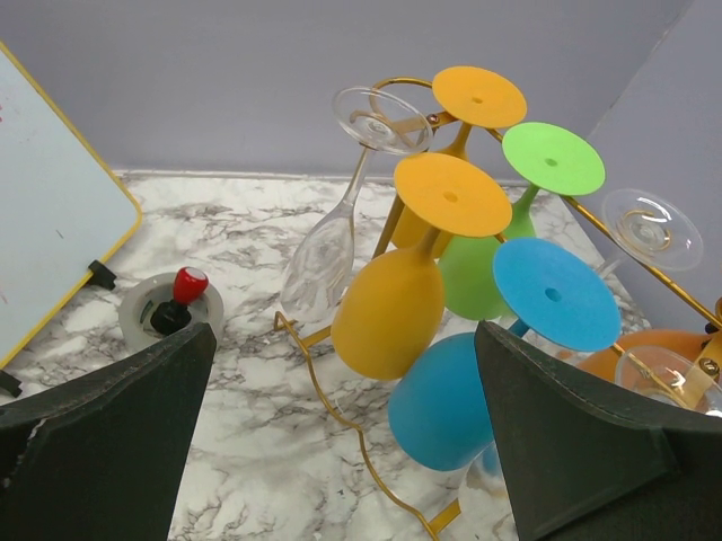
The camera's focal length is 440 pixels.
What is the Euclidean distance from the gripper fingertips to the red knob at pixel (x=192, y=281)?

The gap between the jaw tips and the red knob at pixel (x=192, y=281) is about 38.3 cm.

